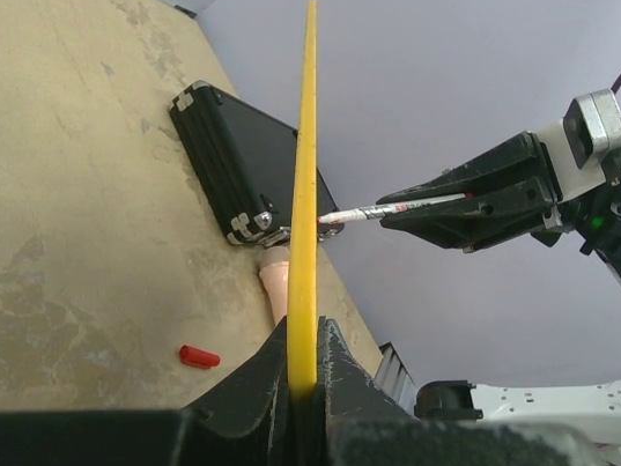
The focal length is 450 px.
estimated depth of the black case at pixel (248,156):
569 millimeters
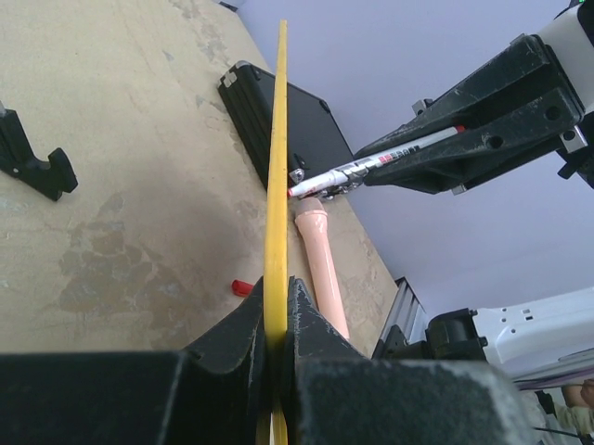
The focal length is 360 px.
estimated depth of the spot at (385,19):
714 millimeters
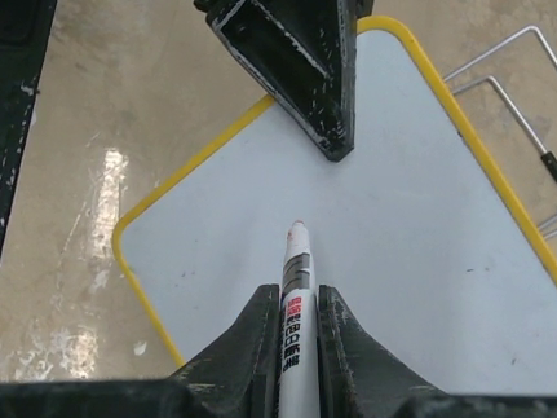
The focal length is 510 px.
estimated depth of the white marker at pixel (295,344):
114 millimeters
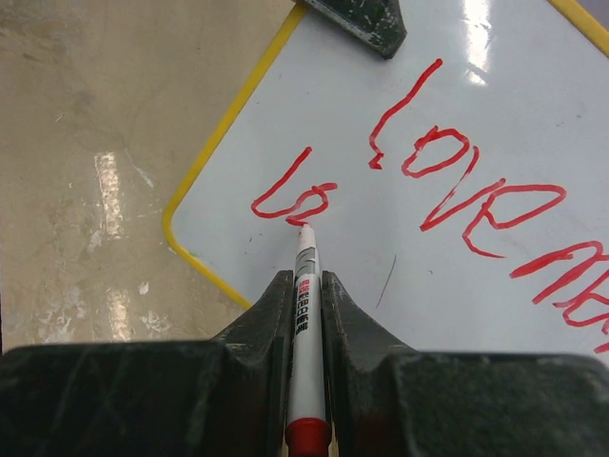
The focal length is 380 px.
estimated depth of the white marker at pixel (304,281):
129 millimeters
